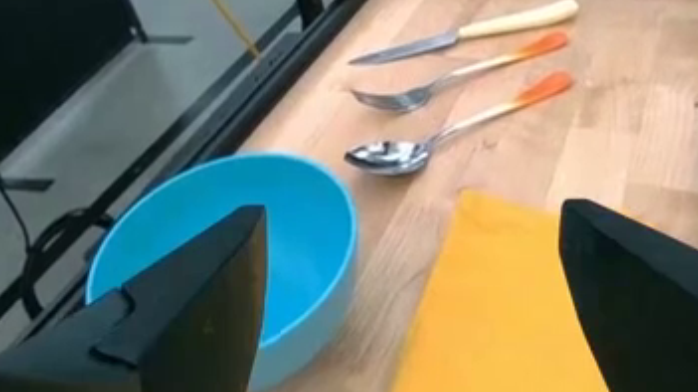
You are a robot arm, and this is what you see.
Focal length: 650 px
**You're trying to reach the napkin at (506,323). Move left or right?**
Right

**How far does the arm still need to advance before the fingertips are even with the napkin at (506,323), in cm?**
Around 19.1 cm

